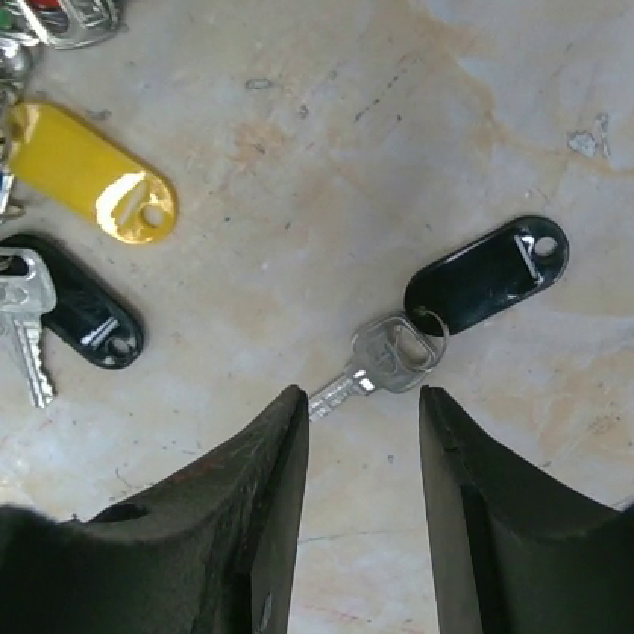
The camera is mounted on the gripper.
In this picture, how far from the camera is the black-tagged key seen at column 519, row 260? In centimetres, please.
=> It's about 16.6 centimetres away.
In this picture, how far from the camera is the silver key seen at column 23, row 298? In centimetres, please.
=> It's about 16.9 centimetres away.
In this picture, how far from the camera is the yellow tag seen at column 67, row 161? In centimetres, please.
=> It's about 15.3 centimetres away.
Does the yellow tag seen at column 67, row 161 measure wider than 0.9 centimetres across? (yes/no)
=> Yes
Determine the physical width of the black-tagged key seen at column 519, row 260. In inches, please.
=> Close to 0.8 inches.
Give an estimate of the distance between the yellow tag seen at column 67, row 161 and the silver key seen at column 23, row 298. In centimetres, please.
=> roughly 4.3 centimetres
